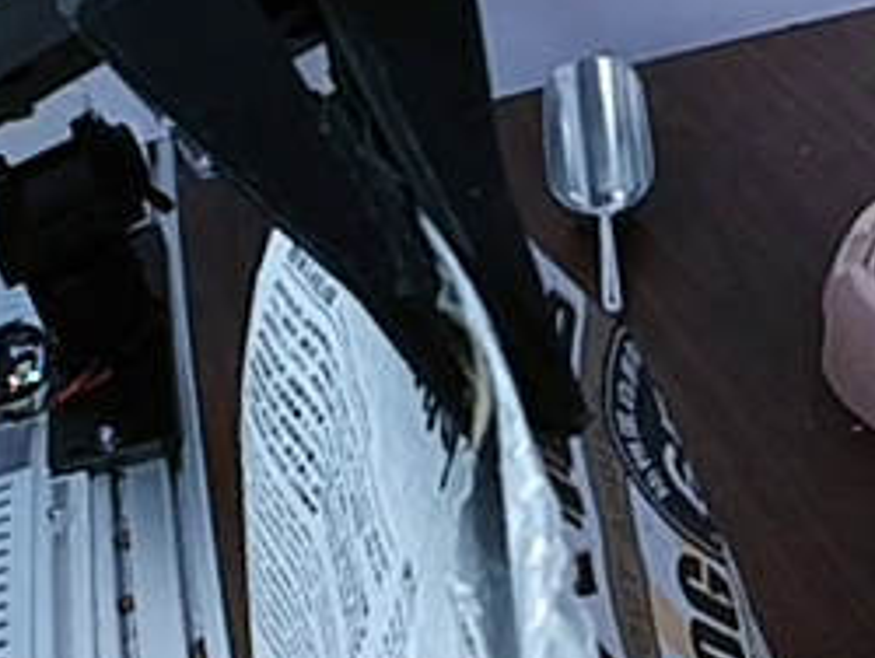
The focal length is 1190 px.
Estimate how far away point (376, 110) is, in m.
0.14
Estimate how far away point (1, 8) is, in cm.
12.9
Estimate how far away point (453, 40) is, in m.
0.14
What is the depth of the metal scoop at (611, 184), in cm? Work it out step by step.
True span ≈ 5.5 cm
Edge pixels: (552, 188), (653, 182)
Span in pixels = √((653 - 552)² + (188 - 182)²) = 101 px
Depth = focal length × true span / span in pixels = 1190 × 5.5 / 101 = 64.8 cm
